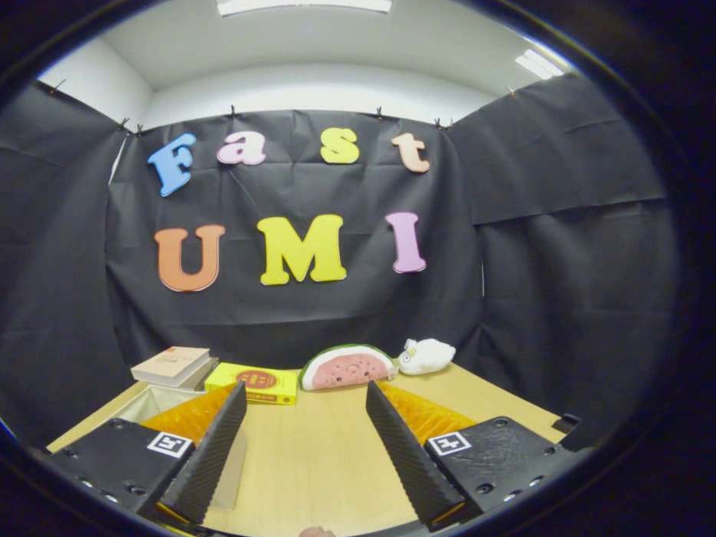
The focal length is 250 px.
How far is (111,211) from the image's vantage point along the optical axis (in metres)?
0.767

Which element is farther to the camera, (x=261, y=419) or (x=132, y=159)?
(x=132, y=159)

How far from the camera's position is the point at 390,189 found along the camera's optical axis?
1160 millimetres

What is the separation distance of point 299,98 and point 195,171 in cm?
79.2

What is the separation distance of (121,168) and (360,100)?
1527 millimetres

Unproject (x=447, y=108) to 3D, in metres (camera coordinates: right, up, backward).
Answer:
(0.748, 1.359, -1.381)

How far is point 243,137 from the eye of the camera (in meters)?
1.005

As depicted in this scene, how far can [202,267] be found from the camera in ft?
3.000

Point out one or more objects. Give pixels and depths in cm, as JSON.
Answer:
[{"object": "small white plush", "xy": [427, 356], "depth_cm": 74.8}, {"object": "light wooden table", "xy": [314, 456], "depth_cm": 34.3}, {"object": "watermelon-slice plush", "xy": [346, 368], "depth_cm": 69.3}, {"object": "flat yellow box", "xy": [255, 382], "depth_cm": 59.9}]

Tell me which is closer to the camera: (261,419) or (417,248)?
(261,419)

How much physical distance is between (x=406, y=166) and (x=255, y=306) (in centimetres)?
109.2

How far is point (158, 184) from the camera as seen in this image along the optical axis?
35.71 inches

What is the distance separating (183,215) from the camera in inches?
36.56

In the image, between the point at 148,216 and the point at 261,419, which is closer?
the point at 261,419

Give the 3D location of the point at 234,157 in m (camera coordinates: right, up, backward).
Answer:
(-0.575, 0.638, -0.986)

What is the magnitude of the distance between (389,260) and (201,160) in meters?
1.092

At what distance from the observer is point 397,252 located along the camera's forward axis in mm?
1121

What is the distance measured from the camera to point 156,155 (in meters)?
0.893
